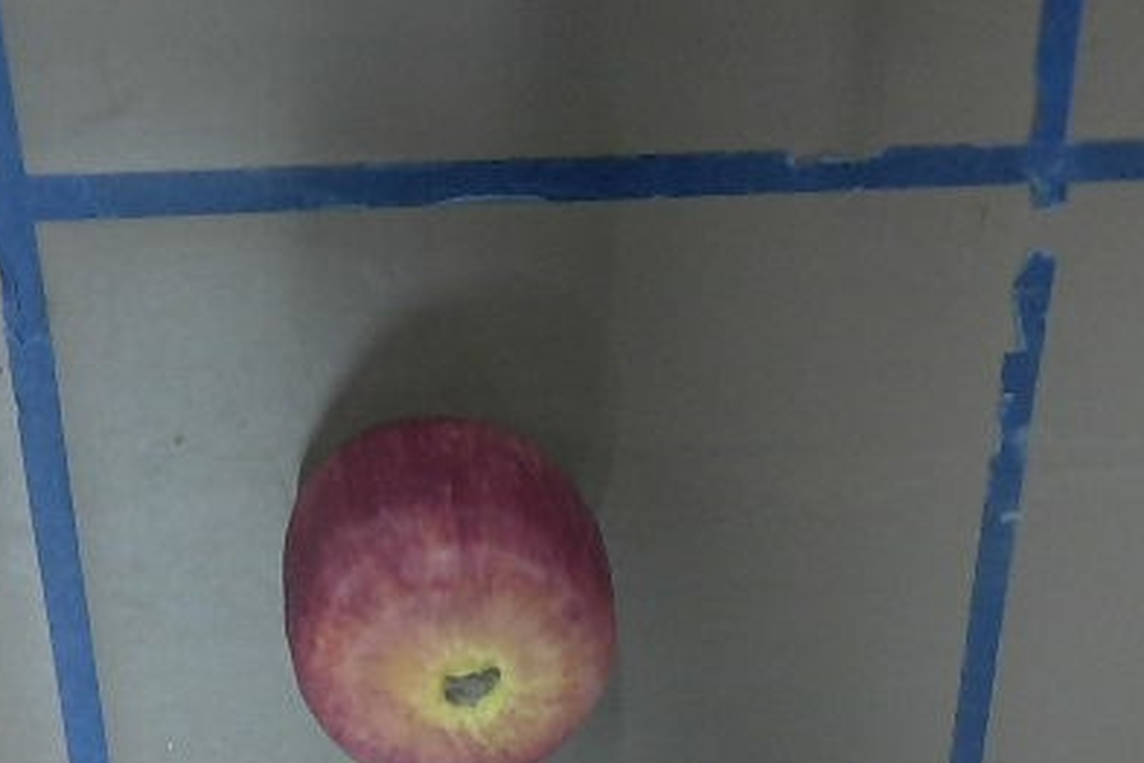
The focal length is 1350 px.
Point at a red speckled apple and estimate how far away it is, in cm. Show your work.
Position in the image: (452, 627)
Opposite edges: (286, 601), (612, 601)
Size in pixels = 612 − 286 = 326 px
True size ≈ 6.7 cm
Distance = focal length × true size ÷ size in pixels = 1350 × 6.7 ÷ 326 = 27.7 cm
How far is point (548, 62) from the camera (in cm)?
27.5
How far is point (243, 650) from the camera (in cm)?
32.0
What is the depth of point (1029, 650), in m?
0.345
